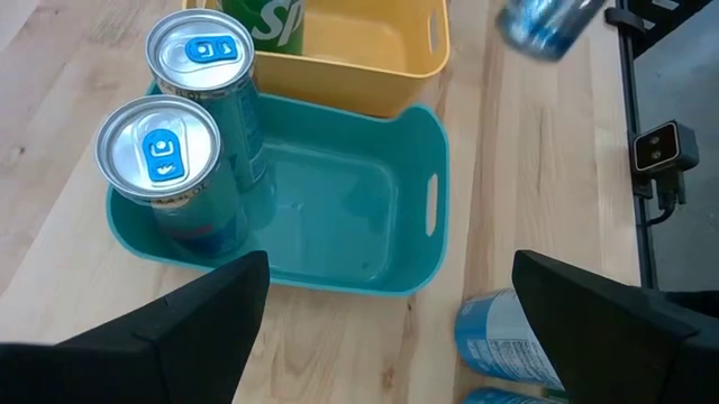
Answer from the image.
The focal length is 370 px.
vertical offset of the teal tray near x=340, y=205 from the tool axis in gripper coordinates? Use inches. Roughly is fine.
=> Down 2 in
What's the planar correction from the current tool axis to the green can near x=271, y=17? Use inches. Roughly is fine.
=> Left 3 in, up 4 in
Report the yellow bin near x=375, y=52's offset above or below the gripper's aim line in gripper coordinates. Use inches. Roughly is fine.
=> Up 3 in
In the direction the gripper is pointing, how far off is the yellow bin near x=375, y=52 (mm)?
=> 323 mm
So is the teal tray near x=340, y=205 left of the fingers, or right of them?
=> Left
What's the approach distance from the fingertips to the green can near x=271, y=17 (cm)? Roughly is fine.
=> 19 cm
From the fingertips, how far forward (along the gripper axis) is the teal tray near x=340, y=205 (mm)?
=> 204 mm
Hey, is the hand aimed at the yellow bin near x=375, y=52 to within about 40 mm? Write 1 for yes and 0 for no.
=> 0
